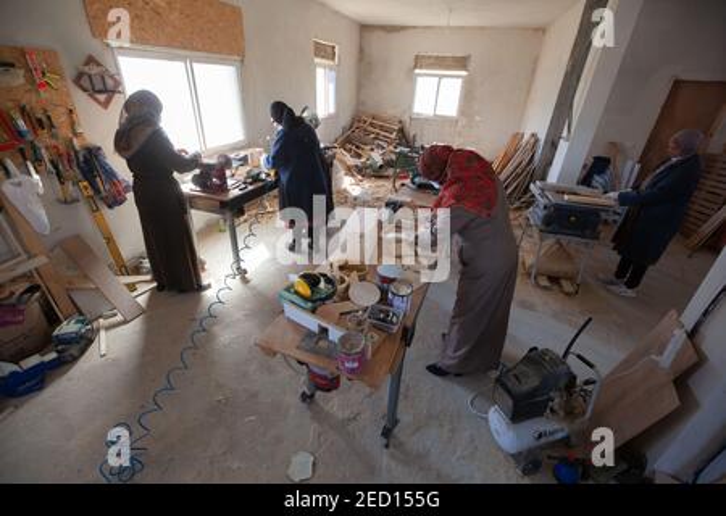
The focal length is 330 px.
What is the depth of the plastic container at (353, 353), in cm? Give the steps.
Edges: (351, 331), (351, 375)
Real size ~ 16.2 cm
Size in pixels = 375 - 331 = 44 px
Depth = focal length * real size / size in pixels = 330 * 16.2 / 44 = 121.5 cm
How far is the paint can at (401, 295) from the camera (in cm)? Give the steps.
Edges: (401, 279), (401, 314)
Real size ~ 15.8 cm
Size in pixels = 314 - 279 = 35 px
Depth = focal length * real size / size in pixels = 330 * 15.8 / 35 = 149.0 cm
